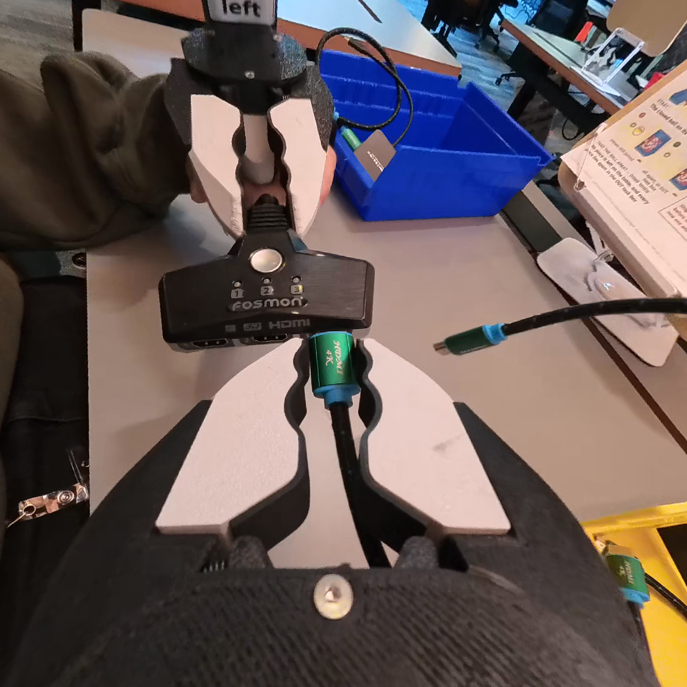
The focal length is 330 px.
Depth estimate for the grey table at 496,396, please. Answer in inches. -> About 13.9 inches
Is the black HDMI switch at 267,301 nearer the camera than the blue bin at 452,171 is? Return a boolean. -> True
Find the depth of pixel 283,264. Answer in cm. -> About 15.3 centimeters
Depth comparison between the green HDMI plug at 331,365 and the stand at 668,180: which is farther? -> The stand
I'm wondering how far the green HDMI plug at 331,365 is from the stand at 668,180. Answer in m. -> About 0.508 meters
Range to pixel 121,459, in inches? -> About 8.4 inches
